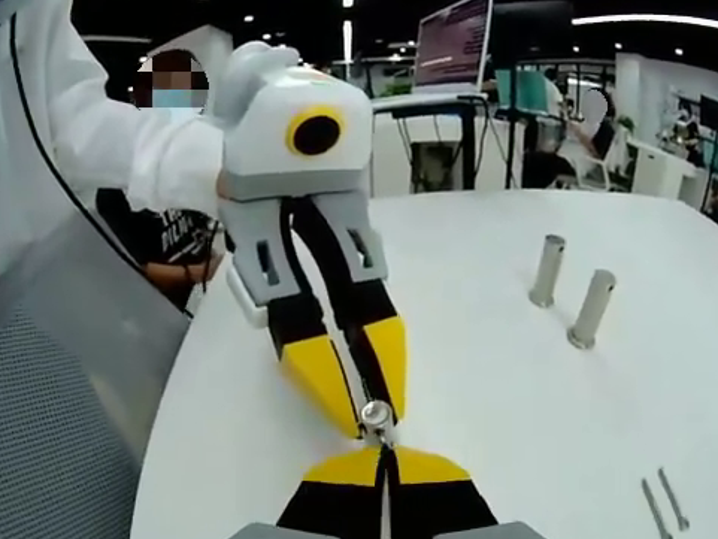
Range to the metal pin at (379, 418)? Round it.

Estimated at 5 inches.

Work out how far the metal pin at (379, 418) is from point (317, 91). Round it.

Looks like 6 inches.

Need depth of point (527, 291) from the camera. Round it.

Looks like 11 inches.

what's the gap in depth from point (299, 475) to point (530, 142)
Round it.

72 inches.

